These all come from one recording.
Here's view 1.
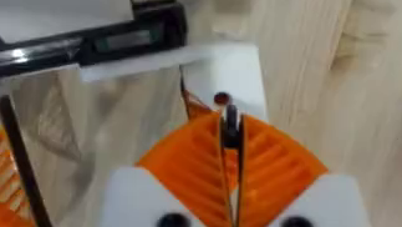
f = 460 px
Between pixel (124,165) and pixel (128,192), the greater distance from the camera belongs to pixel (124,165).
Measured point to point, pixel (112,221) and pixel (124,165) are 288 mm apart.
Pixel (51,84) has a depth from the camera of 403 mm.
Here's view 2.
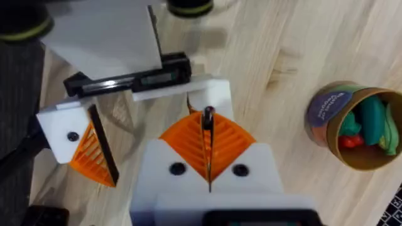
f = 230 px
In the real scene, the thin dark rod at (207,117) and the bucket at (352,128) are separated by 304 mm, point to point.
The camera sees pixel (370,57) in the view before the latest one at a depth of 431 mm.
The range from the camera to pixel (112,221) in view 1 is 144 mm.
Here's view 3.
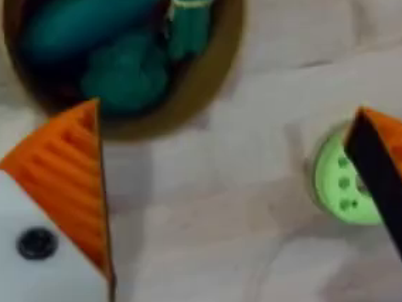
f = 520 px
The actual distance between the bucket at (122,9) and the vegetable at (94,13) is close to 17 mm.
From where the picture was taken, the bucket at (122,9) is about 295 mm away.
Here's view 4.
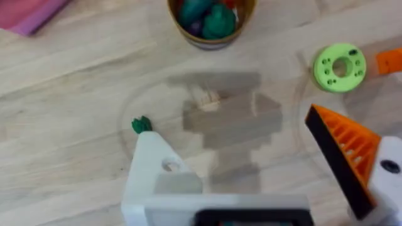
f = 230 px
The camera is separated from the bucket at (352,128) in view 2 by 375 mm.
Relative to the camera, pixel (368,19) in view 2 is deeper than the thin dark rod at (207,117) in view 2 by 218 mm.
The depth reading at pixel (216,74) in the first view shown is 233 mm.
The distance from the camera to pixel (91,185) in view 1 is 431 mm.
